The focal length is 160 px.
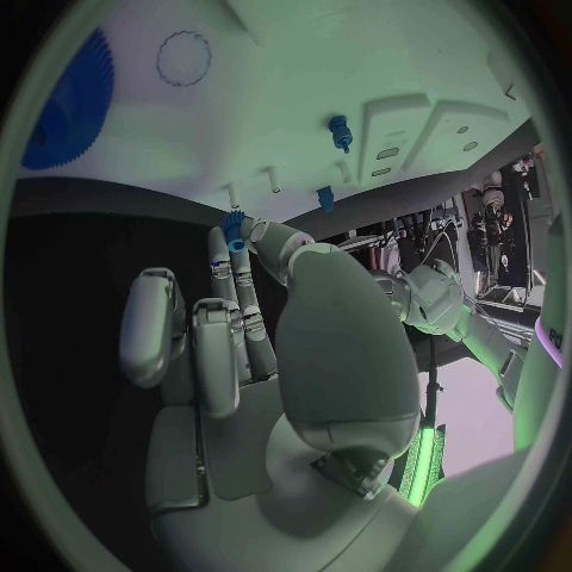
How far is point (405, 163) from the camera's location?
138 millimetres

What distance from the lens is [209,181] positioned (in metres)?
0.12

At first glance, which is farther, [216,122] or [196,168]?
[196,168]

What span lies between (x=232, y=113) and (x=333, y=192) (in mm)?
177

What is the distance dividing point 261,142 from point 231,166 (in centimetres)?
3.1

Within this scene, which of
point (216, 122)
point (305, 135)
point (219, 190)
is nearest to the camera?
point (216, 122)

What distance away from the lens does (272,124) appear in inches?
3.35

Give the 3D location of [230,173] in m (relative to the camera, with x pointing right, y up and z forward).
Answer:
(-0.045, 0.079, 0.123)

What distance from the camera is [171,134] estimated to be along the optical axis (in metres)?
0.06

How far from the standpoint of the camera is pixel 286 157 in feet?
0.40

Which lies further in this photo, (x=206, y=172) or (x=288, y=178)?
(x=288, y=178)

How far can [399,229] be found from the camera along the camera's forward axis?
106.1 cm

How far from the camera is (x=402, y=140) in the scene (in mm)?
96

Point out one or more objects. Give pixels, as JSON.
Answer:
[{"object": "blue gear", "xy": [72, 101]}]

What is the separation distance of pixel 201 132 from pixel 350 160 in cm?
14.0

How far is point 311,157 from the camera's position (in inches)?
5.10

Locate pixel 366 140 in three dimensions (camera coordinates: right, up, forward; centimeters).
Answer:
(7.0, 9.7, 10.1)

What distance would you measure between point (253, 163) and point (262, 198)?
66 mm
